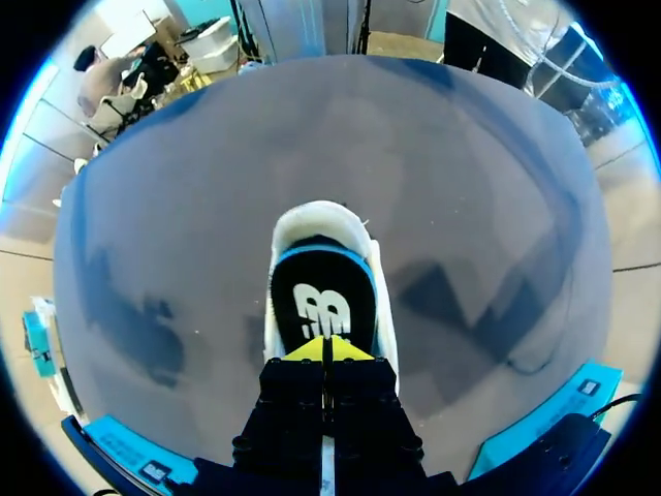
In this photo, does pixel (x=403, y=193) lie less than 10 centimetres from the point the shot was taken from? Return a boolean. false
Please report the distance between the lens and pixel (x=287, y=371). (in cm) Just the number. 7.8
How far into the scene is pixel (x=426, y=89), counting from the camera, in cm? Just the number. 23.6
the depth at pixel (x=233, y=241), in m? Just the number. 0.217
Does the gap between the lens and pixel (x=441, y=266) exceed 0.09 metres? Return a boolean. true
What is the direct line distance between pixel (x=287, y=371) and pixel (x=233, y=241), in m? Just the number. 0.173
